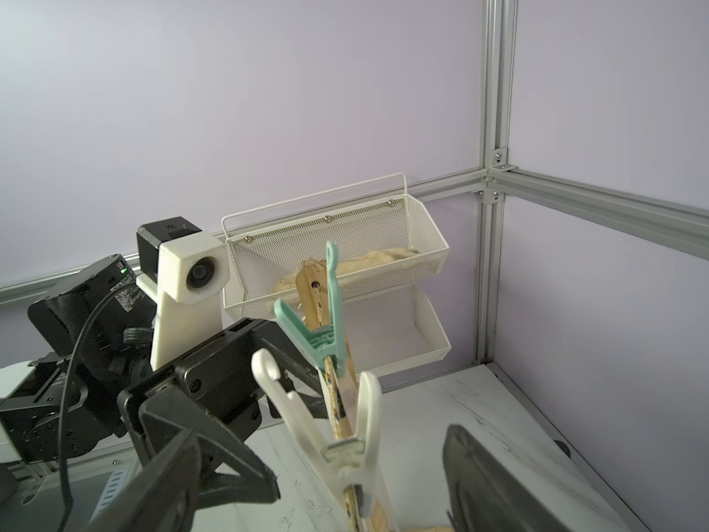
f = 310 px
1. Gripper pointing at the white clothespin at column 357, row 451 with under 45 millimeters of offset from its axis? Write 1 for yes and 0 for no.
1
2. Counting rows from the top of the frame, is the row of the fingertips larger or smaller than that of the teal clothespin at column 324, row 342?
larger
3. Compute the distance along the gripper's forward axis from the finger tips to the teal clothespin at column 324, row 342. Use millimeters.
60
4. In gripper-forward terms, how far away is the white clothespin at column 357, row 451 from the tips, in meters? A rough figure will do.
0.01
